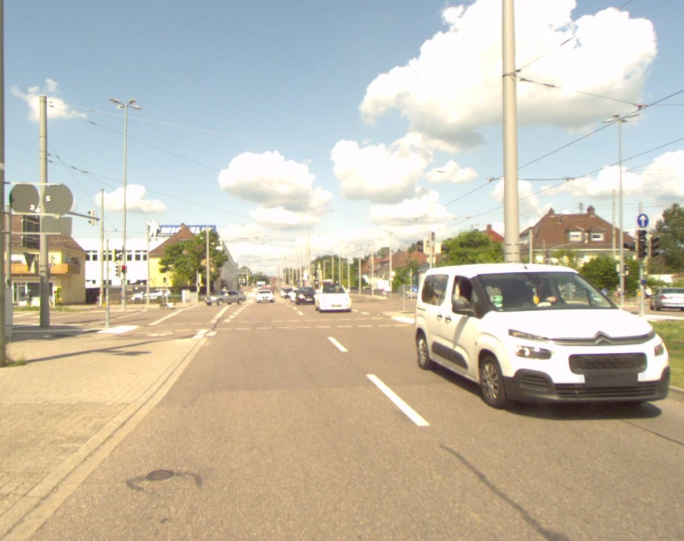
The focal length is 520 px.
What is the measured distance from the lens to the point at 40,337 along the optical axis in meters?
15.2

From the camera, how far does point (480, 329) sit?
679 cm

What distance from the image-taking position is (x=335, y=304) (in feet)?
92.2

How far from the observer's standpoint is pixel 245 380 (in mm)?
8708

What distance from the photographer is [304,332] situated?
54.9ft

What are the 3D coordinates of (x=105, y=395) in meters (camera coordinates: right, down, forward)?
(-3.57, 1.87, 7.28)

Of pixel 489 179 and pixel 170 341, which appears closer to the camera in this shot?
pixel 170 341

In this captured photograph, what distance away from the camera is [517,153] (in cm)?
1295

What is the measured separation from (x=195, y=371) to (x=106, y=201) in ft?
158

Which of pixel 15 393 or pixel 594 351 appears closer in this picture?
pixel 594 351

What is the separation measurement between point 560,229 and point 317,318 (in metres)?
54.4

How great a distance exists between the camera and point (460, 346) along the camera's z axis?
7.25m

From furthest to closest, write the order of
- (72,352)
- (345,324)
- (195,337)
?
(345,324) → (195,337) → (72,352)

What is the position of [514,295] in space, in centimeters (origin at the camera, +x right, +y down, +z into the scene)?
(260, 40, 850)

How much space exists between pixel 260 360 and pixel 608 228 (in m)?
68.8

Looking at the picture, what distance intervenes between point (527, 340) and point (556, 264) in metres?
60.5

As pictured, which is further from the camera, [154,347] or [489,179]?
[489,179]

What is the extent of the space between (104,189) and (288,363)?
1902 inches

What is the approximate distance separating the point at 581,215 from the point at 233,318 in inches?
2357

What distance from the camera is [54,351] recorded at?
11665mm

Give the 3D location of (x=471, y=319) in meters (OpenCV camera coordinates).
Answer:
(1.64, 0.66, 7.17)

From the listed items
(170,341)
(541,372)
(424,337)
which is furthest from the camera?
(170,341)

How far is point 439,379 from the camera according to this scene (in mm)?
8851
